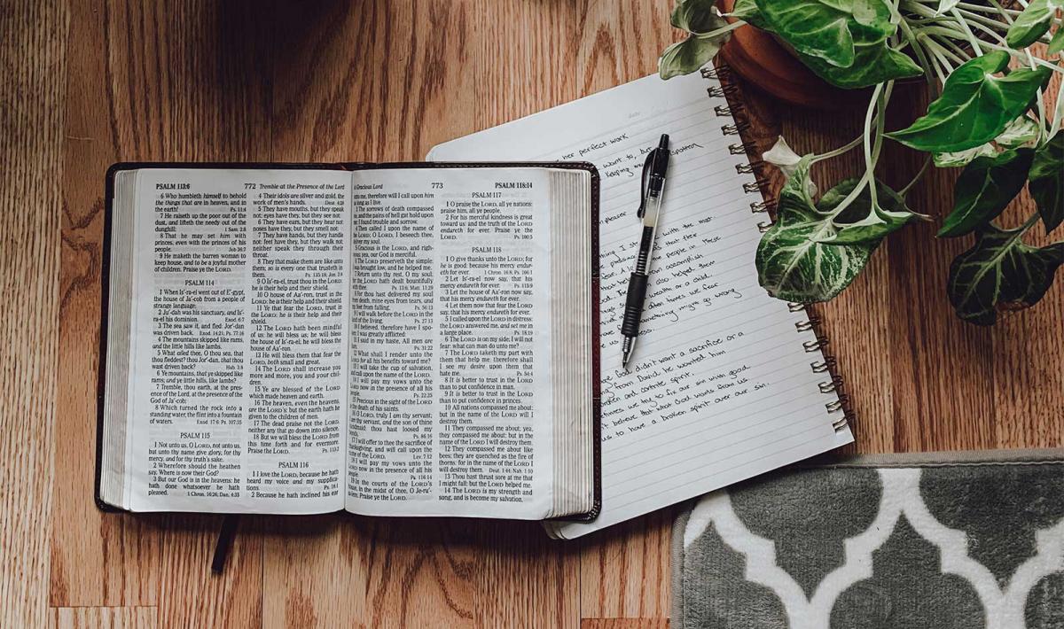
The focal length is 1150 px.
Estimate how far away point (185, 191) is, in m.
0.693
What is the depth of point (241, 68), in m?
0.709
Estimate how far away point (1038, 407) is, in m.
0.701
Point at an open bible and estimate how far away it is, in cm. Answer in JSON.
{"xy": [351, 341], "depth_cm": 69.0}
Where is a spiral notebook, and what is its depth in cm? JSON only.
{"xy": [697, 308], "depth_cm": 69.4}
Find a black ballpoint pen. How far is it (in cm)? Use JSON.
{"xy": [645, 243], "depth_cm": 68.8}
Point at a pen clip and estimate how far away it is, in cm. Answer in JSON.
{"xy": [644, 182], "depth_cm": 69.3}
